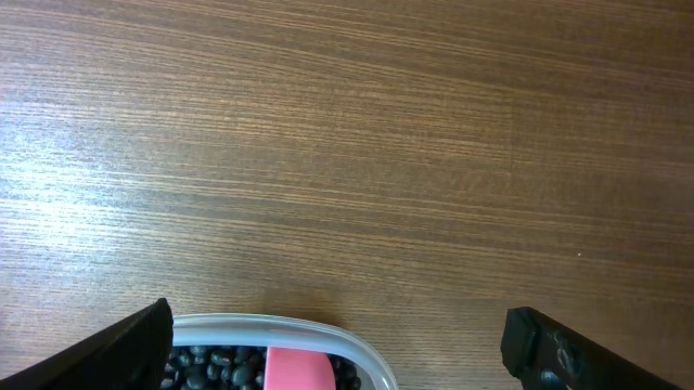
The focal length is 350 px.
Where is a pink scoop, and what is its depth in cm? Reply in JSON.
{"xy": [297, 368], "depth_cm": 17.1}
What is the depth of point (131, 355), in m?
0.076
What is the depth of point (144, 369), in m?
0.082
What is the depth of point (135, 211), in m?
0.235
